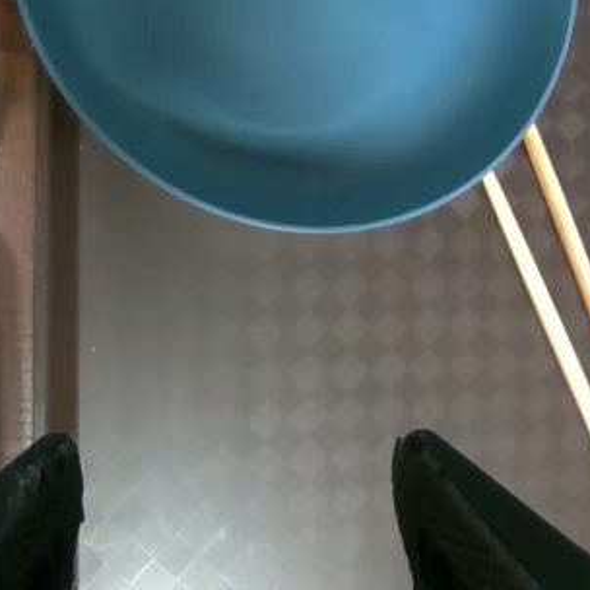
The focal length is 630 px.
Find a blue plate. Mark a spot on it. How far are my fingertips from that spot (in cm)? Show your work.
Where the fingertips would meet: pixel (233, 464), depth ≈ 9.5 cm
Blue plate: pixel (301, 39), depth ≈ 26.1 cm
Forward = object depth - fingertip depth = 26.1 - 9.5 = 16.6 cm
Right of the fingertips ≈ 2.7 cm
Down from the fingertips ≈ -11.7 cm
Straight-line distance = √(forward² + right² + down²) = √(16.6² + 2.7² + (-11.7)²) = 20.5 cm
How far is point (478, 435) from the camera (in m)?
0.27
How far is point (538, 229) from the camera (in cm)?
27.8
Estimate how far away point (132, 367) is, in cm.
24.4
